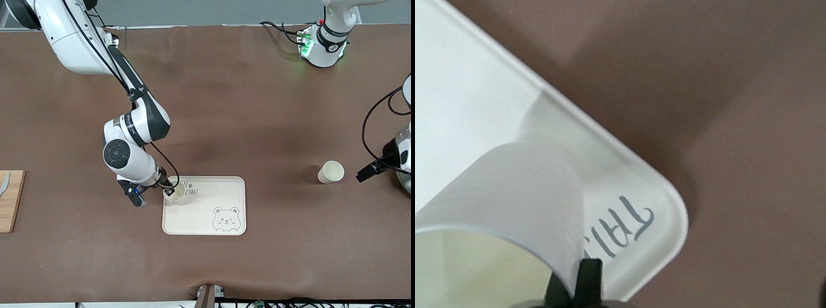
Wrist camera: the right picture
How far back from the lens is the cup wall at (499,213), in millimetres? Looks like 134 millimetres.
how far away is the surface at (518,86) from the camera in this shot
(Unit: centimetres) The camera is 22.3 centimetres from the surface at (518,86).
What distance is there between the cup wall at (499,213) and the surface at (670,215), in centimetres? About 12.7 centimetres, straight-line.
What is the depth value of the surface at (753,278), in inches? It's roughly 10.2 inches from the lens.
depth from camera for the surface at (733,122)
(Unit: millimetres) Its depth is about 227 millimetres.
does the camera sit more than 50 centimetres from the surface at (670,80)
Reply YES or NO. NO
